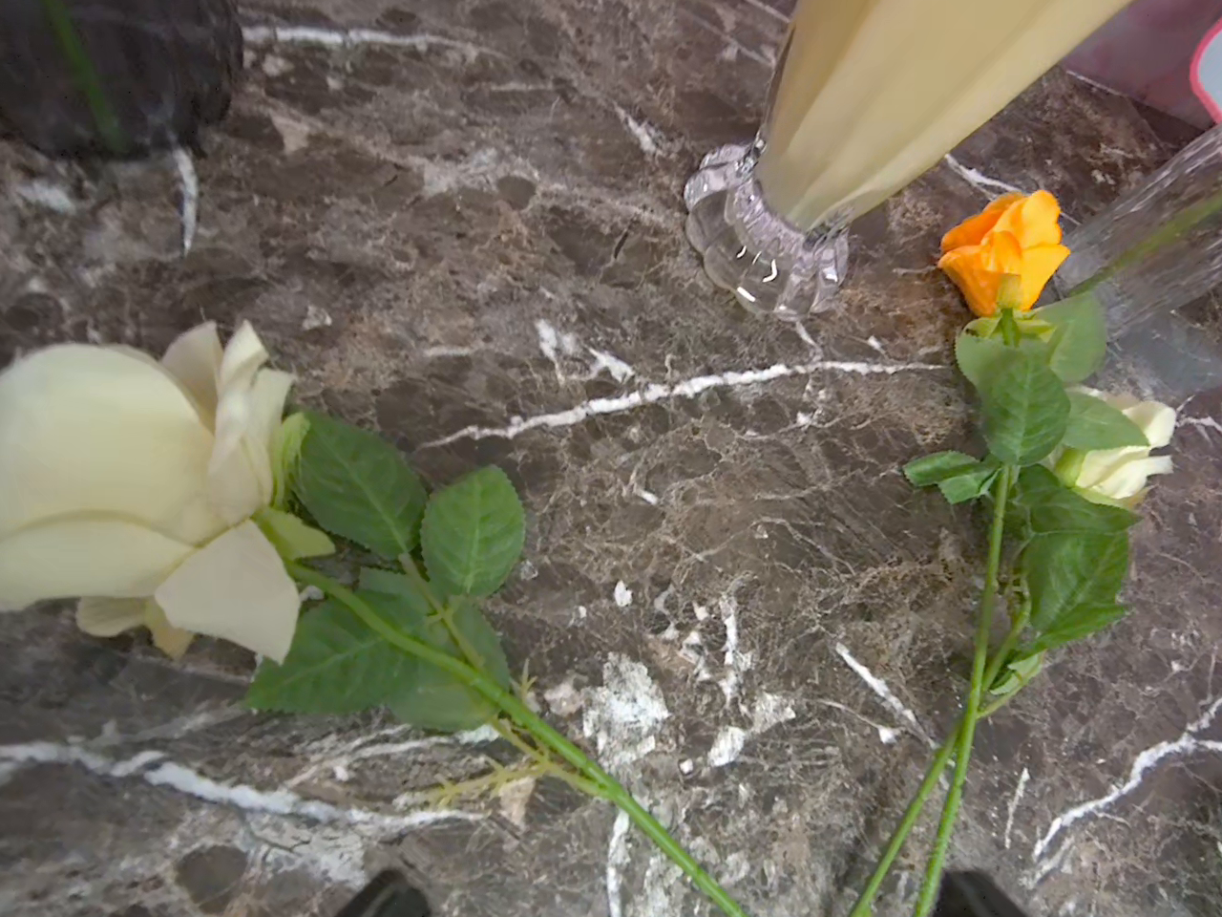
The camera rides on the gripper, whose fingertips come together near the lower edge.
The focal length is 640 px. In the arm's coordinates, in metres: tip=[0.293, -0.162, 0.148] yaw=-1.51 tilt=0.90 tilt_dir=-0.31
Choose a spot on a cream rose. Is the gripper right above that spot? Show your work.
Cream rose: at (105, 476)
Spot straight below the gripper: (510, 844)
Error right in the image ≈ -0.112 m
Error up in the image ≈ 0.082 m
Image right, in the arm's axes = (cos(yaw), sin(yaw)) = (cos(-1.51), sin(-1.51)) = (0.061, -0.998)
Image up, in the arm's axes = (-sin(yaw), cos(yaw)) = (0.998, 0.061)
Move = error right · image right + error up · image up = -0.112 · (0.061, -0.998) + 0.082 · (0.998, 0.061) = (0.075, 0.117) m
Goal = tip + move = (0.293, -0.162) + (0.075, 0.117) = (0.368, -0.045) m
Length of the move = √(0.075² + 0.117²) = 0.139 m
Lined up (within 0.02 m)? 0.139 ≥ 0.02, so no
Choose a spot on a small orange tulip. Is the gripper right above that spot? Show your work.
Small orange tulip: at (1009, 241)
Spot straight below the gripper: (510, 844)
Error right in the image ≈ 0.230 m
Error up in the image ≈ 0.273 m
Image right, in the arm's axes = (cos(yaw), sin(yaw)) = (cos(-1.51), sin(-1.51)) = (0.061, -0.998)
Image up, in the arm's axes = (-sin(yaw), cos(yaw)) = (0.998, 0.061)
Move = error right · image right + error up · image up = 0.230 · (0.061, -0.998) + 0.273 · (0.998, 0.061) = (0.286, -0.213) m
Goal = tip + move = (0.293, -0.162) + (0.286, -0.213) = (0.579, -0.375) m
Length of the move = √(0.286² + (-0.213)²) = 0.357 m
Lined up (within 0.02 m)? 0.357 ≥ 0.02, so no
